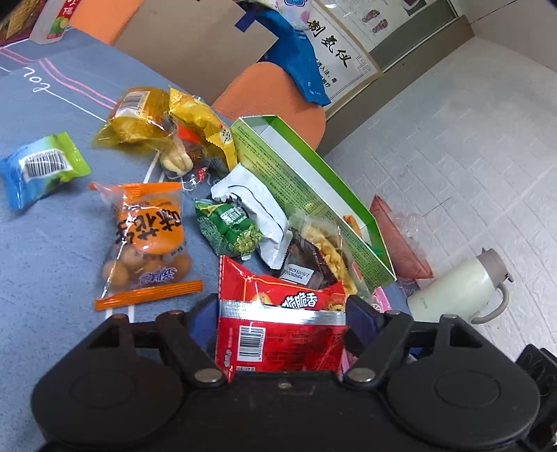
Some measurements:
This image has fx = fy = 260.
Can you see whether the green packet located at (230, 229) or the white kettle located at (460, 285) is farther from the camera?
Probably the white kettle.
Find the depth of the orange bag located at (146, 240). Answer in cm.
Approximately 11.3 centimeters.
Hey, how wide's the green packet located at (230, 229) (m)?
I'd estimate 0.038 meters.
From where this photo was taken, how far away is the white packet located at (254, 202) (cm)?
I'd estimate 22.6 centimeters.
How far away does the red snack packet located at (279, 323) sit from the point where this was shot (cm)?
12.6 centimeters.
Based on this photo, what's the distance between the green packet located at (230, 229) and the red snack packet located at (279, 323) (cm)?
Straight line: 9.4 centimeters.
